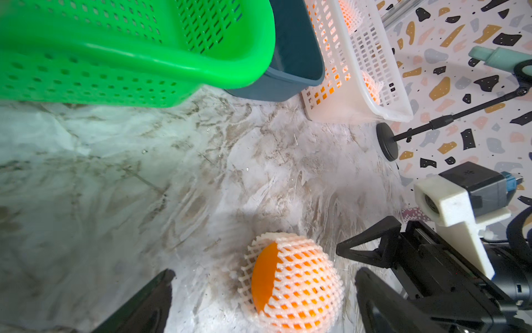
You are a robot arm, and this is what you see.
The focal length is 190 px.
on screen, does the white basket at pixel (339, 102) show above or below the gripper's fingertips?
above

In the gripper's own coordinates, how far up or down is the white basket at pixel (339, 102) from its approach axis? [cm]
5.3cm up

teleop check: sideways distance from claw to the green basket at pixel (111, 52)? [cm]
5.6cm to the left

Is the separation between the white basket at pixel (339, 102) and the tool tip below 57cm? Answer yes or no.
yes

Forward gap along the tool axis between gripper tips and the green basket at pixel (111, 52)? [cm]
1.8cm

